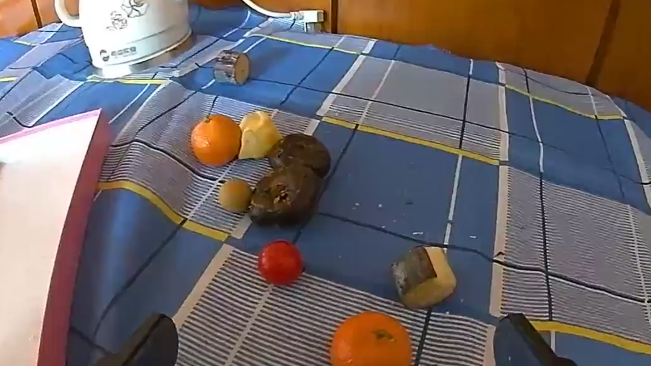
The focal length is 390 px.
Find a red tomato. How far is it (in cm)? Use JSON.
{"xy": [279, 263], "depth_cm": 21.4}
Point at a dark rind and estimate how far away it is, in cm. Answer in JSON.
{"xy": [424, 277], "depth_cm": 19.9}
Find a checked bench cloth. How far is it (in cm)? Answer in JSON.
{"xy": [594, 202], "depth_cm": 28.5}
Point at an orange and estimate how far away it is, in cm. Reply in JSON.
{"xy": [372, 351], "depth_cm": 16.5}
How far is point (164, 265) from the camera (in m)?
0.227
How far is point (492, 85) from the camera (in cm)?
41.4
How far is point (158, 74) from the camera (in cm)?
39.8
